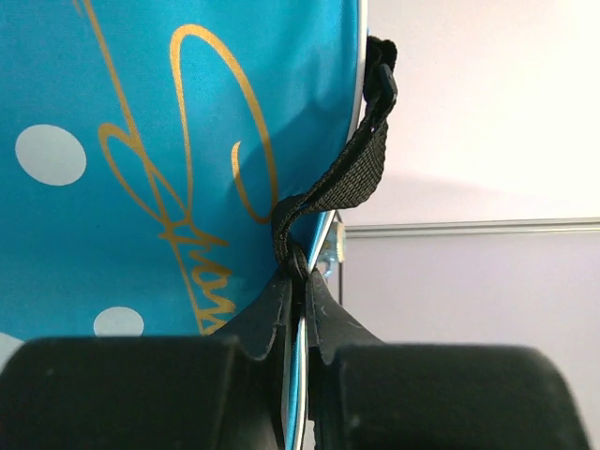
- Find the distance between the point at 460,27 and the camera. (Unit: metres)
- 0.382 m
- How far does the point at 135,91 lie from the point of view of this shot? (Unit: metres)
- 0.124 m
- what depth is the point at 137,140 at
(Unit: metres)
- 0.132 m
- Depth to the point at 311,288, please. (Unit: metres)
- 0.108 m
